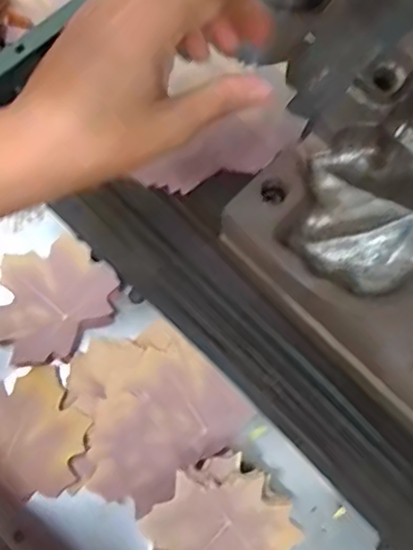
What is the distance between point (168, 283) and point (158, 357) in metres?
0.054

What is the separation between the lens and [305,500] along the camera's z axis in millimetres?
400

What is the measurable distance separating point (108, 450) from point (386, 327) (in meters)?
0.237

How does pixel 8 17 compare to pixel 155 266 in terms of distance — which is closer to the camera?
pixel 155 266

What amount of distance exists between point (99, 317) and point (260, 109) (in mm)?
187

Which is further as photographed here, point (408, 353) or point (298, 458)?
point (298, 458)

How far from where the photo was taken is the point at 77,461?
15.53 inches

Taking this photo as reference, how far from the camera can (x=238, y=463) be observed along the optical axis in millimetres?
362

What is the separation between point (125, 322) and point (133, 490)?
4.55 inches

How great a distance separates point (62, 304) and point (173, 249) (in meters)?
0.095

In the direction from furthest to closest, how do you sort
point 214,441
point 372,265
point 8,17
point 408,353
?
point 8,17 → point 214,441 → point 372,265 → point 408,353

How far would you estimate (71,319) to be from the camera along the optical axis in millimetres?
412

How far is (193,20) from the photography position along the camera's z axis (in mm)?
240

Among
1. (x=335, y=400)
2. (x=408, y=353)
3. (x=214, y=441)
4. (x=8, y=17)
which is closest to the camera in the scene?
(x=408, y=353)

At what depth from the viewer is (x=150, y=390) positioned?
1.303 feet

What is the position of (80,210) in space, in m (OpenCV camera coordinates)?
(-0.084, -0.043, 0.377)

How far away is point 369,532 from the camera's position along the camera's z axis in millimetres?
392

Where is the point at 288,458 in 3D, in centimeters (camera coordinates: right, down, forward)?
(5.8, 13.0, 40.7)

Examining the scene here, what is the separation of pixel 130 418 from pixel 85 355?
0.188ft

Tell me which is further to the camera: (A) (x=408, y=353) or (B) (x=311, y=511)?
(B) (x=311, y=511)

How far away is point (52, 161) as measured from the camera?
233mm

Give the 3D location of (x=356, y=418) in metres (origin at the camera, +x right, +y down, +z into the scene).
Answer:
(0.093, 0.088, 0.352)

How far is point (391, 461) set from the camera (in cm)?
35.1
